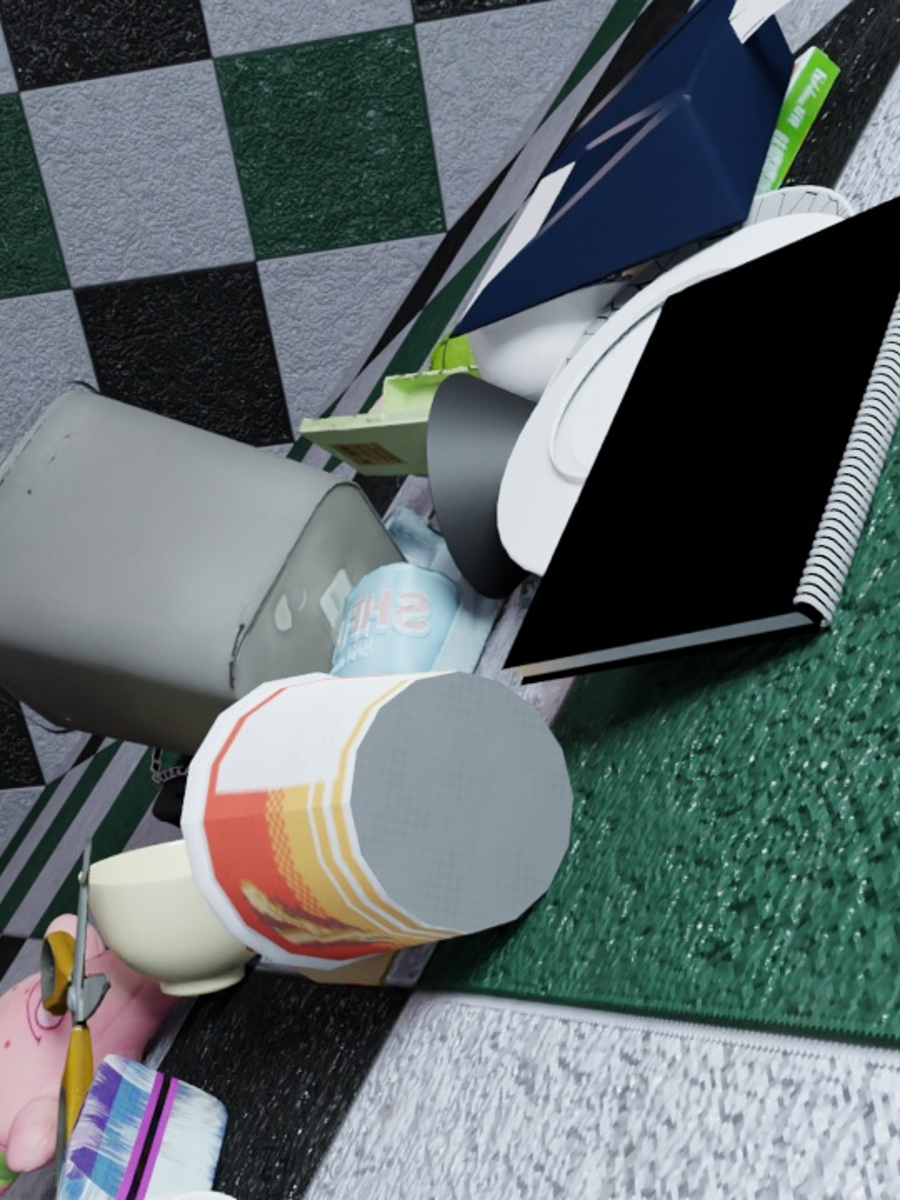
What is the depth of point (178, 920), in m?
0.83
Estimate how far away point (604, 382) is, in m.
0.68
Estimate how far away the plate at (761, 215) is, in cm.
72.4
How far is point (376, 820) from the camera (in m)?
0.54
